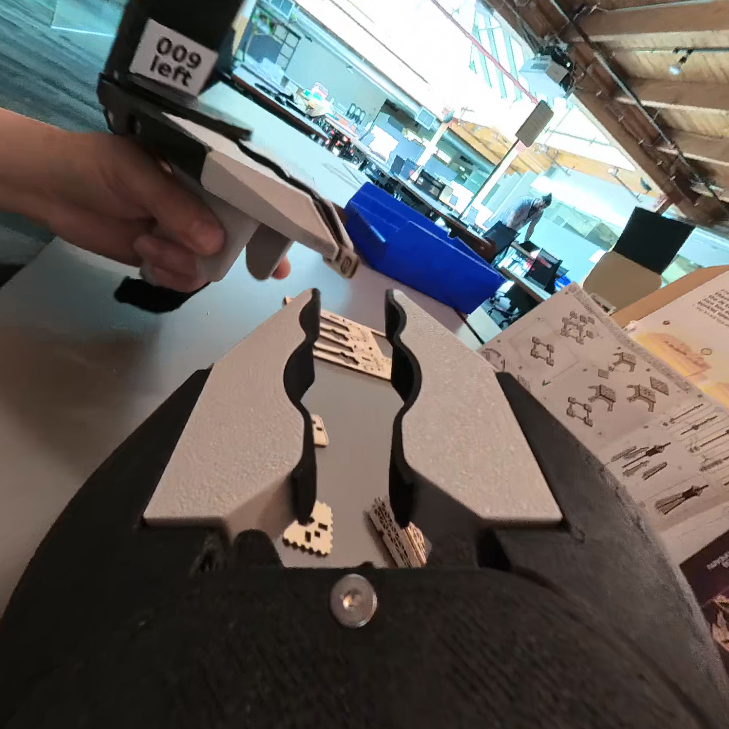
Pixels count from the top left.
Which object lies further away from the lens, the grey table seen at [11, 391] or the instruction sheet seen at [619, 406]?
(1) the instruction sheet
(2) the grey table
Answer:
(1)
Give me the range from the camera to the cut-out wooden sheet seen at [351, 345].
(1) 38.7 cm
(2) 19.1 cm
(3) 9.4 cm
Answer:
(1)
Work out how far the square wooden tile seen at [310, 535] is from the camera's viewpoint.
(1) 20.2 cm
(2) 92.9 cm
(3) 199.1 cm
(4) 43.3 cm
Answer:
(1)
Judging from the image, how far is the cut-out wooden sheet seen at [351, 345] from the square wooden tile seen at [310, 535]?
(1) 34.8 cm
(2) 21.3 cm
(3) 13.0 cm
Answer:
(2)
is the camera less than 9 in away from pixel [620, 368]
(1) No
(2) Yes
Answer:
(1)
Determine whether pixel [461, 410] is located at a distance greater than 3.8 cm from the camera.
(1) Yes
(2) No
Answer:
(1)
